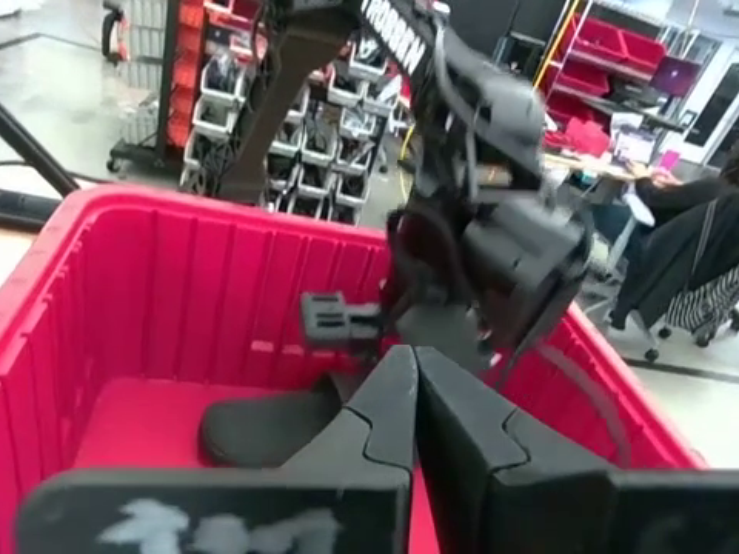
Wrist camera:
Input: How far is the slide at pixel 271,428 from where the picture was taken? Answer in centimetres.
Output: Roughly 46.6 cm.
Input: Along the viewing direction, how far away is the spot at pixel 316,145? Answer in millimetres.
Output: The camera is 2232 mm from the spot at pixel 316,145.
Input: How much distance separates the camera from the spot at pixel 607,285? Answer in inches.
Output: About 115.5 in.
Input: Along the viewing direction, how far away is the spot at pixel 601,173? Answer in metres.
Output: Maybe 2.523 m.
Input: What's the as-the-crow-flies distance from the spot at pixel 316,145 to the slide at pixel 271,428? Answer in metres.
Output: Looks like 1.917 m.
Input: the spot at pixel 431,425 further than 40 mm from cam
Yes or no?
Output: yes
